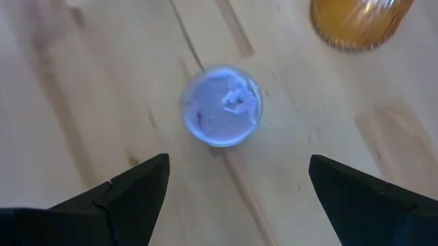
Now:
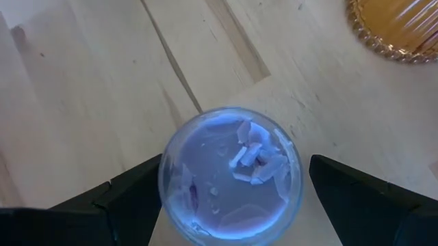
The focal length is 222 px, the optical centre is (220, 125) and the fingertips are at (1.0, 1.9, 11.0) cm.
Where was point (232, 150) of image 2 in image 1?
[224, 93]
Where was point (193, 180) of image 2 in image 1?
[199, 110]
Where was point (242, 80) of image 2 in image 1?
[235, 55]
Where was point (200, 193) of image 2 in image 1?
[203, 118]
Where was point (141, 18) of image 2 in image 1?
[167, 8]
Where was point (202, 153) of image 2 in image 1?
[205, 94]
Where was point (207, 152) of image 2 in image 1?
[208, 93]
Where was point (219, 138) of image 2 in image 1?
[216, 85]
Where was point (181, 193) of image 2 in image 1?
[192, 117]
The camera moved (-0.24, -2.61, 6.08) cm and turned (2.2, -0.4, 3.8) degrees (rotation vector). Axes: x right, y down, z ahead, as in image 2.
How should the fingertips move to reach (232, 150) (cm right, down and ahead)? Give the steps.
Same point in image 1: (224, 93)
Lens distortion: small
Without the rotation = (224, 93) rotated by (-2.2, 0.4, -3.8) degrees = (224, 101)
Disparity in y = 101 − 150 = -49 px
Pixels from centre = 101 − 125 = -24 px
Depth = (focal length × move down − pixels from centre × move ahead) ÷ disparity = (222 × (-2.61) − (-24) × 6.08) ÷ (-49) = (-579.42 − (-145.92)) ÷ (-49) = -433.5 ÷ (-49) = 8.8 cm
Right of the camera = (x − centre x) × depth ÷ focal length = (232 − 220) × 8.8 ÷ 222 = 0.5 cm
Down from the camera = (y − centre y) × depth ÷ focal length = (150 − 125) × 8.8 ÷ 222 = 1.0 cm
Offset = (right, down, depth) − fingertips = (0.5, 1.0, 8.8) − (1.0, 1.9, 11.0) = (-0.5, -0.9, -2.2) cm
Between the fingers? maybe
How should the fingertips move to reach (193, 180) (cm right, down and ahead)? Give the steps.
Same point in image 1: (199, 110)
Lens distortion: small
Without the rotation = (199, 110) rotated by (-2.2, 0.4, -3.8) degrees = (200, 120)
Disparity in y = 120 − 180 = -60 px
Pixels from centre = 120 − 125 = -5 px
Depth = (focal length × move down − pixels from centre × move ahead) ÷ disparity = (222 × (-2.61) − (-5) × 6.08) ÷ (-60) = (-579.42 − (-30.4)) ÷ (-60) = -549.02 ÷ (-60) = 9.2 cm
Right of the camera = (x − centre x) × depth ÷ focal length = (193 − 220) × 9.2 ÷ 222 = -1.1 cm
Down from the camera = (y − centre y) × depth ÷ focal length = (180 − 125) × 9.2 ÷ 222 = 2.3 cm
Offset = (right, down, depth) − fingertips = (-1.1, 2.3, 9.2) − (1.0, 1.9, 11.0) = (-2.1, 0.4, -1.8) cm
Between the fingers? maybe
